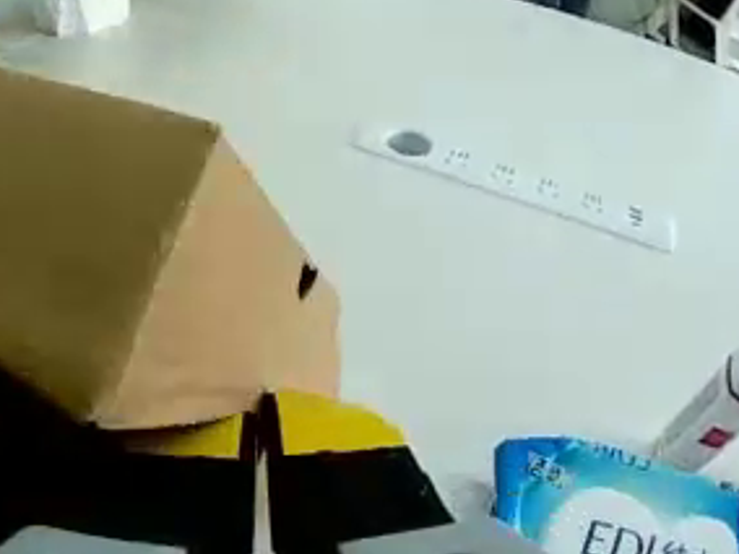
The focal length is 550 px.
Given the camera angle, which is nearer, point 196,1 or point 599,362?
point 599,362

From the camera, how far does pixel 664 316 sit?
0.358m

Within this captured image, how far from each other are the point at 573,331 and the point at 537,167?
0.612 ft

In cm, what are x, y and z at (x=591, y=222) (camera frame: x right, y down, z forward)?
(18.4, -3.6, 42.6)

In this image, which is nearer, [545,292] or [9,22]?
[545,292]

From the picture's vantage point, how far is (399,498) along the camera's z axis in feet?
0.261

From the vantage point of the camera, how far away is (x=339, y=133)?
0.468 meters

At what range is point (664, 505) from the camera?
0.699 feet

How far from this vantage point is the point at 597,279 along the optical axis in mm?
378

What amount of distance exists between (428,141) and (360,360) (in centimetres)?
24.6

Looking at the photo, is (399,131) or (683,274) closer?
(683,274)

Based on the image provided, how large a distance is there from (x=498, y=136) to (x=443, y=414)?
0.308m

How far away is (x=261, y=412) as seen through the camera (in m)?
0.109

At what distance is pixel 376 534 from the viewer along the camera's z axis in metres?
0.072

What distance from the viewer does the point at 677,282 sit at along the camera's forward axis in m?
0.386

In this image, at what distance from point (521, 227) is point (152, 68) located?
1.337 feet

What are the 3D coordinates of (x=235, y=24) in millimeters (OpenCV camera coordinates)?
(-166, -321, 630)

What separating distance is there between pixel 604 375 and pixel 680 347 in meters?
0.074

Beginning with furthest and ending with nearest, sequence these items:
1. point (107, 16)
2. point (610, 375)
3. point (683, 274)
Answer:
point (107, 16), point (683, 274), point (610, 375)

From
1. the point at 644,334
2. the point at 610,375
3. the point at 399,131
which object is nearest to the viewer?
the point at 610,375

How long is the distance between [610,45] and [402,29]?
361 mm

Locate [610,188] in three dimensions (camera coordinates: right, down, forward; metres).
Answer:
(0.222, -0.069, 0.464)

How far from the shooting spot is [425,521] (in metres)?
0.074
